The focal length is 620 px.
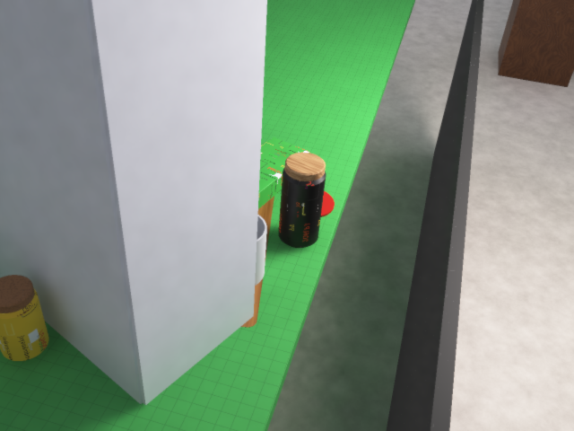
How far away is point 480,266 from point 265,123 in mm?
944

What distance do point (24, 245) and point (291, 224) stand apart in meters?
0.40

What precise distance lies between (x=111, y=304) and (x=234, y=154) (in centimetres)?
21.8

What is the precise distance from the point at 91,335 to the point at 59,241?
14.3cm

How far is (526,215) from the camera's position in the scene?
2148 mm

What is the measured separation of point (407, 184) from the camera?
2252 millimetres

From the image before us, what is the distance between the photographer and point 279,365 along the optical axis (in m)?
0.84

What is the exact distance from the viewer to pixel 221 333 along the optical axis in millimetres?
855

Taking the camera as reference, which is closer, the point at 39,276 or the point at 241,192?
the point at 241,192

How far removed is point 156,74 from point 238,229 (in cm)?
26.9

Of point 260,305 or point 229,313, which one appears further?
point 260,305

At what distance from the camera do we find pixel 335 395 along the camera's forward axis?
4.989ft

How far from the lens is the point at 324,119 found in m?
1.38

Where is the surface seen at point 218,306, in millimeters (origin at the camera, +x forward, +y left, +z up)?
(814, 90, -120)

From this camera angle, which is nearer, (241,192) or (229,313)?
(241,192)

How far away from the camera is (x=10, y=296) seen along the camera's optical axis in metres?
0.76

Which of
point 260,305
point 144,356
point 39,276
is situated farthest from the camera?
point 260,305

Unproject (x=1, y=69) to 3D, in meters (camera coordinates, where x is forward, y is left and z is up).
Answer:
(0.603, 0.279, 0.142)

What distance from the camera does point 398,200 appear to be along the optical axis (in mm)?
2171

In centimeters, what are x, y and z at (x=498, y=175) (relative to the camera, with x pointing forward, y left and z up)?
(233.7, -79.9, 15.1)

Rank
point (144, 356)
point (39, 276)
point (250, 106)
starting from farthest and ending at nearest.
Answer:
1. point (39, 276)
2. point (144, 356)
3. point (250, 106)

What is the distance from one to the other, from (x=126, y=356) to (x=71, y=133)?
29.5cm

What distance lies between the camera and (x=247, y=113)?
0.68 metres
